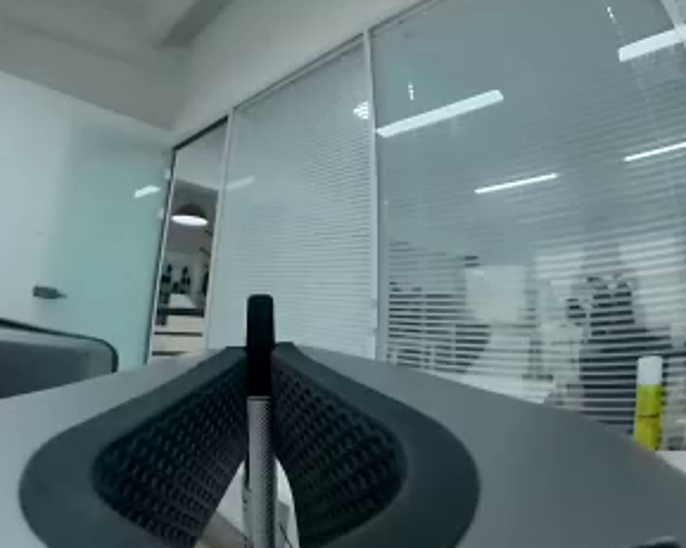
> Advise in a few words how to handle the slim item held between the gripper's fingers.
Grip it gently and keep it upright.
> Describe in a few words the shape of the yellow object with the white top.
An upright cylinder.
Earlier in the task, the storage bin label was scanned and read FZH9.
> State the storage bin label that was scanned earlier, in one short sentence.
The storage bin label read FZH9.
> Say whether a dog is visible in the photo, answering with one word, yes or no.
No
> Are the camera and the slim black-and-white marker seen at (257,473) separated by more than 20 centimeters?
nope
